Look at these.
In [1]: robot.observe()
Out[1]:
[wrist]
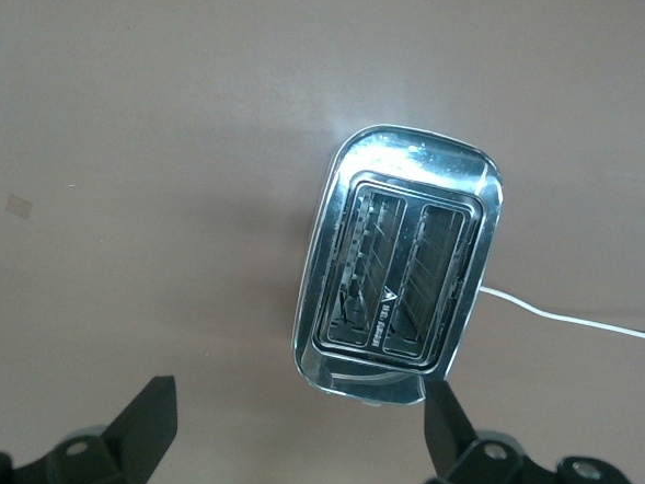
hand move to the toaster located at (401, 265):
7.3 cm right, 0.9 cm up, 20.9 cm forward
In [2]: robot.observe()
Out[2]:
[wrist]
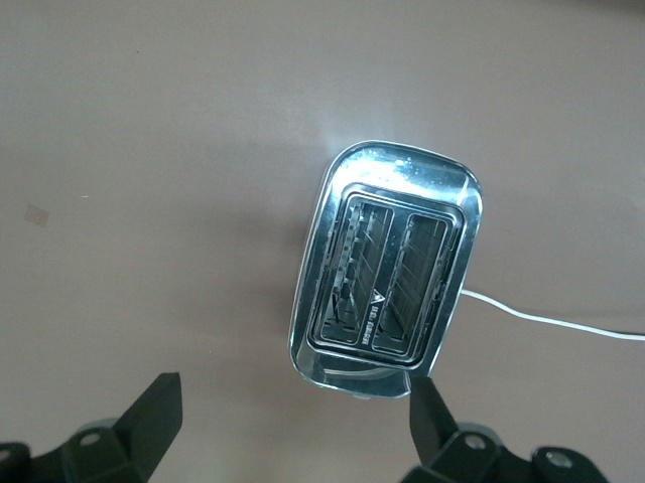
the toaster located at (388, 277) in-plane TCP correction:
7.3 cm right, 0.3 cm up
